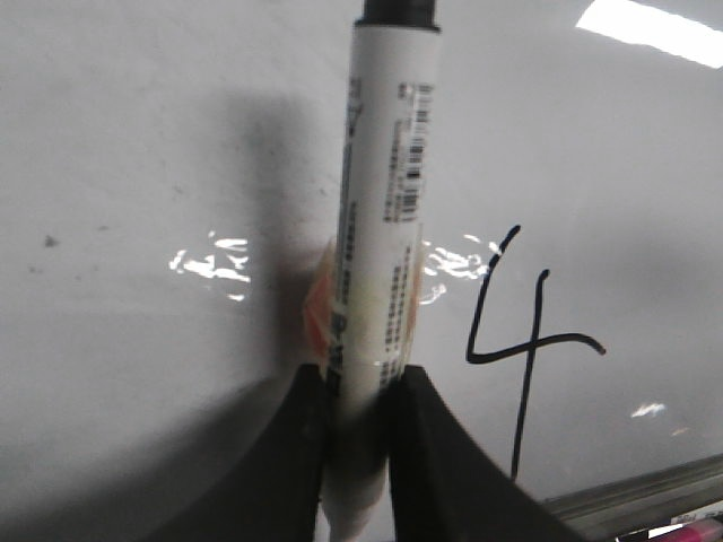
How much distance separates the camera from pixel 391,192? A rough figure will do. -> 3 in
Give me the range from the camera to pixel 461,497. A rough figure will do. -> 3 in
I want to know how far pixel 430,22 is from the camera. A rough figure will do. -> 3 in
depth of pixel 294,82
A rough figure will do. -> 5 in
Compare the depth of pixel 494,88 and pixel 332,403. Which is farther? -> pixel 494,88
Give me the depth of pixel 494,78. A rough figure will do. -> 6 in
